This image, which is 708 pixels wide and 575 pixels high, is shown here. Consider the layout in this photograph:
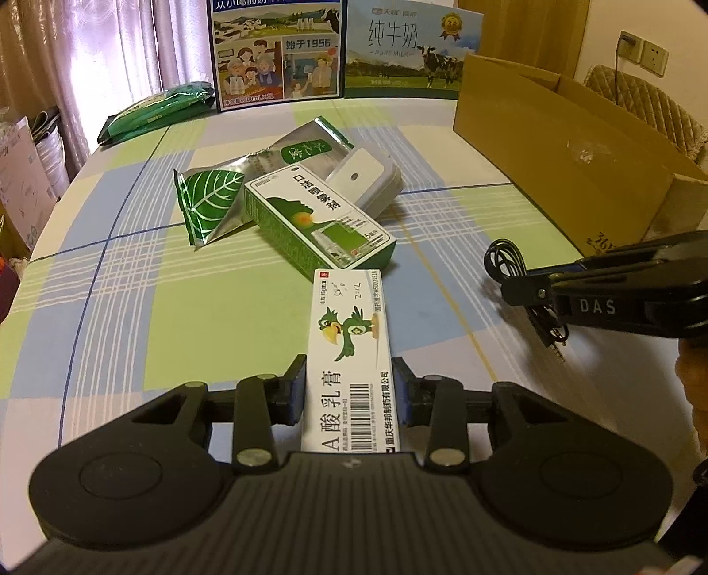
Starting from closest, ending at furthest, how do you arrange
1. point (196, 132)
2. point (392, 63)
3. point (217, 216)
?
point (217, 216) < point (196, 132) < point (392, 63)

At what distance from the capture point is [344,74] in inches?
19.48

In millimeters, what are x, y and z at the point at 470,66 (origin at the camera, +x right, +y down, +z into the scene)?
(161, -298, 360)

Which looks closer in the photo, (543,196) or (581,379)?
(581,379)

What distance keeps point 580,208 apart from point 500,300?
0.144 meters

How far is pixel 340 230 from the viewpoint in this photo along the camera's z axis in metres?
0.226

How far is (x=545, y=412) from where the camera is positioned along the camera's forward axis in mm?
75

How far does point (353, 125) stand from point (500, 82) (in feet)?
0.713

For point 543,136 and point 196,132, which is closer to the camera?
point 543,136

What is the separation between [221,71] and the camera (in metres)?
0.428

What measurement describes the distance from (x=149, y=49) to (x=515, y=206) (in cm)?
144.1

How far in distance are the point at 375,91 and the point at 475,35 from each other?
24.1 centimetres

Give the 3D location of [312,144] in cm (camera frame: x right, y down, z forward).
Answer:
(-4.0, -13.7, 30.5)

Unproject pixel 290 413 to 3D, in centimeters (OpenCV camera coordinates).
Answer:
(-2.1, 4.3, 10.2)

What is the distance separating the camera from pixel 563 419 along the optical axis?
69 mm

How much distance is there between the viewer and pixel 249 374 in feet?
0.614

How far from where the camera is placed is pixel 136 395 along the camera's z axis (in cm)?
16.9

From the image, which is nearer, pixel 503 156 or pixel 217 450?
pixel 217 450

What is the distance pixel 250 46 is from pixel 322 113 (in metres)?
0.173

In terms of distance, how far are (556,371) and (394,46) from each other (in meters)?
0.558

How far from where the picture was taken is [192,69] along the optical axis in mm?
1046

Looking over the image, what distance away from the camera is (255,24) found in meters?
0.385

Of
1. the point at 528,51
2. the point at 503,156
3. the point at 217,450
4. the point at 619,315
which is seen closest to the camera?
the point at 619,315
